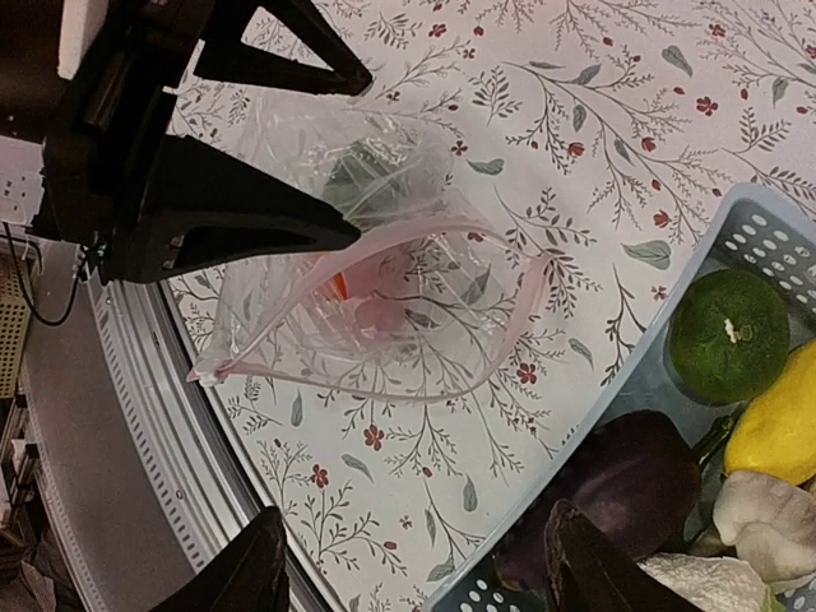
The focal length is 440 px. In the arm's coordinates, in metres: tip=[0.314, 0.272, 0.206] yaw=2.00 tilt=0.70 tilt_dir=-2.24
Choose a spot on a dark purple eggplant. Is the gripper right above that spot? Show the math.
Dark purple eggplant: at (633, 477)
Spot straight below the gripper: (520, 430)
Offset right in the image ≈ 0.066 m
Offset up in the image ≈ -0.018 m
Image right, in the arm's axes = (cos(yaw), sin(yaw)) = (cos(2.00), sin(2.00)) = (-0.416, 0.909)
Image up, in the arm's axes = (-sin(yaw), cos(yaw)) = (-0.909, -0.416)
Move = offset right × image right + offset up × image up = 0.066 × (-0.416, 0.909) + (-0.018) × (-0.909, -0.416) = (-0.011, 0.067) m
Target = tip + move = (0.314, 0.272) + (-0.011, 0.067) = (0.303, 0.339) m
Length of the move = √((-0.011)² + 0.067²) = 0.068 m
Lined up (within 0.02 m)? 0.068 ≥ 0.02, so no
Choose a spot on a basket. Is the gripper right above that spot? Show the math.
Basket: at (757, 235)
Spot straight below the gripper: (520, 430)
Offset right in the image ≈ 0.148 m
Offset up in the image ≈ 0.100 m
Image right, in the arm's axes = (cos(yaw), sin(yaw)) = (cos(2.00), sin(2.00)) = (-0.416, 0.909)
Image up, in the arm's axes = (-sin(yaw), cos(yaw)) = (-0.909, -0.416)
Move = offset right × image right + offset up × image up = 0.148 × (-0.416, 0.909) + 0.100 × (-0.909, -0.416) = (-0.152, 0.093) m
Target = tip + move = (0.314, 0.272) + (-0.152, 0.093) = (0.162, 0.365) m
Length of the move = √((-0.152)² + 0.093²) = 0.178 m
Lined up (within 0.02 m)? 0.178 ≥ 0.02, so no
